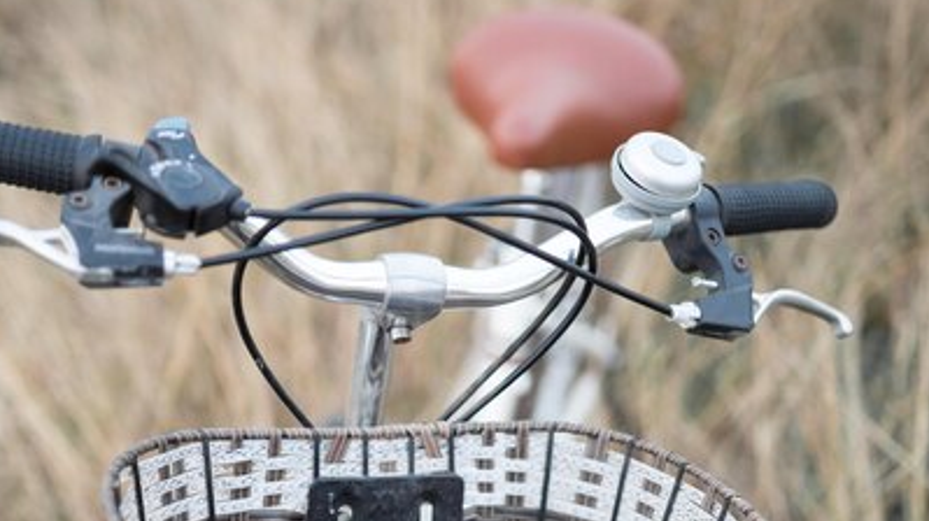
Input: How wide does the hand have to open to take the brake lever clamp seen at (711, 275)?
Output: Roughly 0.044 m.
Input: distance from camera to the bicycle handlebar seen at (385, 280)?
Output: Depth: 0.830 m.
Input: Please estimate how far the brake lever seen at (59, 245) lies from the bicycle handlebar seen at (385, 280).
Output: Around 0.160 m, point to point.
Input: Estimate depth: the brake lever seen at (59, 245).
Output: I'd estimate 0.792 m.
